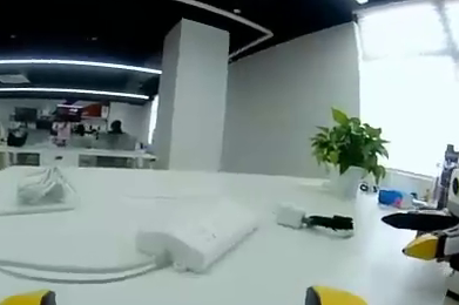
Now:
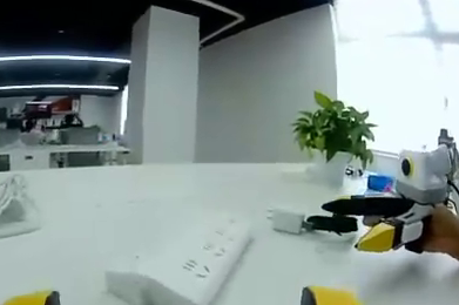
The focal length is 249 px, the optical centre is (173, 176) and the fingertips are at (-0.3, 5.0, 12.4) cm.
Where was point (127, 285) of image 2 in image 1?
[150, 243]
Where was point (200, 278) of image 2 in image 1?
[208, 242]
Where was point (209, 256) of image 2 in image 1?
[217, 228]
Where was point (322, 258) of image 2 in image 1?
[315, 246]
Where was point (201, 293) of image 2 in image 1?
[208, 249]
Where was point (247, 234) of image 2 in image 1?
[252, 223]
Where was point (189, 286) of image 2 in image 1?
[198, 243]
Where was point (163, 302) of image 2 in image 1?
[177, 253]
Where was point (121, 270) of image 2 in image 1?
[146, 230]
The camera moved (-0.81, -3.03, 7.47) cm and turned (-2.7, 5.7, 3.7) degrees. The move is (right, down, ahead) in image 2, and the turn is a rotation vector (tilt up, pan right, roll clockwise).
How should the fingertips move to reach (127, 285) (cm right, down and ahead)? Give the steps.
In image 1: (150, 243)
Lens distortion: too large to triangulate
Depth by eye ≈ 19.5 cm
Right of the camera ≈ -4.0 cm
Down from the camera ≈ 9.3 cm
Offset = (right, down, depth) - fingertips = (-4.0, 9.3, 19.5) - (-0.3, 5.0, 12.4) = (-3.7, 4.3, 7.1) cm
Between the fingers? no
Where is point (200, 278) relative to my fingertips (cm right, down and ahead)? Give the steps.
In image 1: (208, 242)
Lens distortion: too large to triangulate
Depth by eye ≈ 19.1 cm
Right of the camera ≈ 2.1 cm
Down from the camera ≈ 8.3 cm
Offset = (right, down, depth) - fingertips = (2.1, 8.3, 19.1) - (-0.3, 5.0, 12.4) = (2.4, 3.3, 6.7) cm
Between the fingers? no
